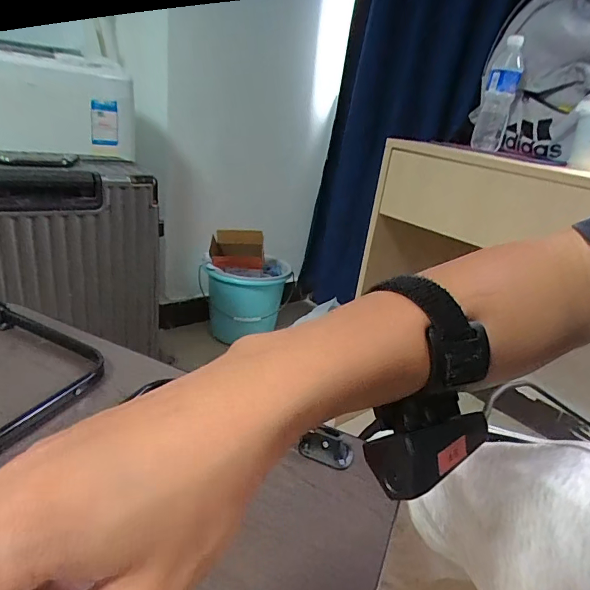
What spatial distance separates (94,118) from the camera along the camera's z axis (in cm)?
117.6

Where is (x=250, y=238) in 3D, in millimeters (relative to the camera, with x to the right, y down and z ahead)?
(-152, -194, 1471)

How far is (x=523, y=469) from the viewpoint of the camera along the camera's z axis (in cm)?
38.8

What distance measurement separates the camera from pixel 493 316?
21.9 cm

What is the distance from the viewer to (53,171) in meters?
0.811

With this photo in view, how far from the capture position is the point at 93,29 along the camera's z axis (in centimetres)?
157.0

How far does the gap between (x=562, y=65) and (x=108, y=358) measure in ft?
3.482

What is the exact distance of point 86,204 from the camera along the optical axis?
0.821m

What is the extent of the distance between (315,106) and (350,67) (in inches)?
7.04

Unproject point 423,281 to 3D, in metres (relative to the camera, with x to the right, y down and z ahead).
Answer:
(0.067, -0.007, 0.225)

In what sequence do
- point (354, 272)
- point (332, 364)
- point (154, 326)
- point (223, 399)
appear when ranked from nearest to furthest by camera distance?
point (223, 399)
point (332, 364)
point (154, 326)
point (354, 272)

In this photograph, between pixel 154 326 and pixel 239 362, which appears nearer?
pixel 239 362

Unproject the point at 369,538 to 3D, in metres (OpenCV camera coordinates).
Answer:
(0.067, 0.219, 0.387)

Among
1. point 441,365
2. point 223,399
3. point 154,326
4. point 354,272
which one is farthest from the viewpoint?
point 354,272

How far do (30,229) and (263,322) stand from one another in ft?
2.795

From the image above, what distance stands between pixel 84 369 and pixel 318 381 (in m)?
0.504

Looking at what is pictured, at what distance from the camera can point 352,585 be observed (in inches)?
13.86

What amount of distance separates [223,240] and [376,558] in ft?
3.867

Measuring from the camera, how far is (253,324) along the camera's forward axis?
1529 millimetres

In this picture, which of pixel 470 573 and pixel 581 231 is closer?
pixel 581 231

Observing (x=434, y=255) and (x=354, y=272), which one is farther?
(x=354, y=272)

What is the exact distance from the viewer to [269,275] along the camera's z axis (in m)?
1.496

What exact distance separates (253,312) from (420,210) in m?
0.696
